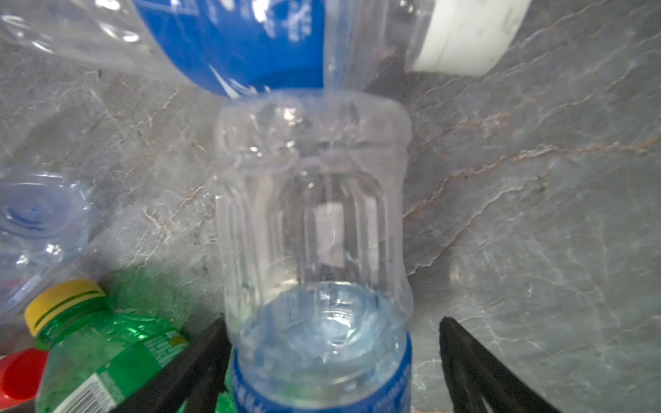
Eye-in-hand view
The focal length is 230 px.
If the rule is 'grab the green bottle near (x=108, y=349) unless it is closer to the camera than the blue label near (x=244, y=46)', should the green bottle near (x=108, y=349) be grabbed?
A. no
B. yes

B

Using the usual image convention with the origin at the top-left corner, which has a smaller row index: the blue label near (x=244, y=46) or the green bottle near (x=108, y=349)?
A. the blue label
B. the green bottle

A

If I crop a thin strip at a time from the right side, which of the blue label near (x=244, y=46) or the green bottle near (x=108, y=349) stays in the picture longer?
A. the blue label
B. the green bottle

B

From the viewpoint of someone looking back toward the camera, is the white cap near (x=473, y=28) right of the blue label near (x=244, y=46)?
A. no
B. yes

A

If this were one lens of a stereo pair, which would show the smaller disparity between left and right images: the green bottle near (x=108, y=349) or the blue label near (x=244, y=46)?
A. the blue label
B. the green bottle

B

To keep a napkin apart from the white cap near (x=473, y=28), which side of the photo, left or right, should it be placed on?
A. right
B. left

B

